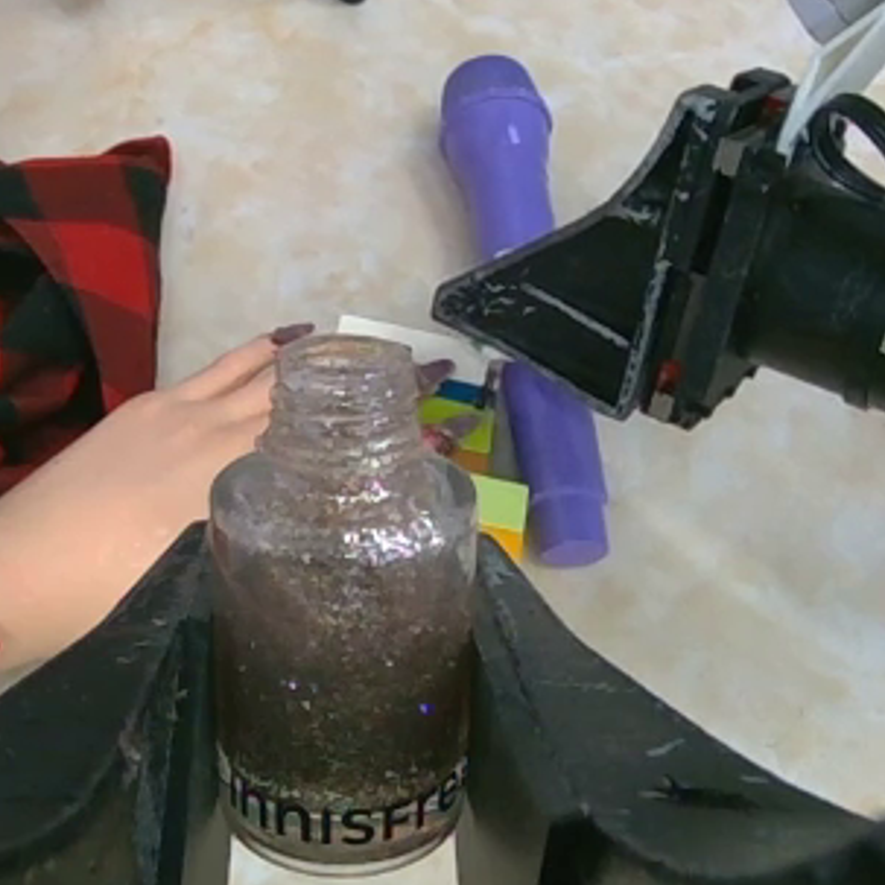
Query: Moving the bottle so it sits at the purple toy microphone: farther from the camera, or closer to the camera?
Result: farther
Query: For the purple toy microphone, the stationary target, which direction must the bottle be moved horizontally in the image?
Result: right
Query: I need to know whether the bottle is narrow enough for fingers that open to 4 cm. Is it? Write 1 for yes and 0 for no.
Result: 1
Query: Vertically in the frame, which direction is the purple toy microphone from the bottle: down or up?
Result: up
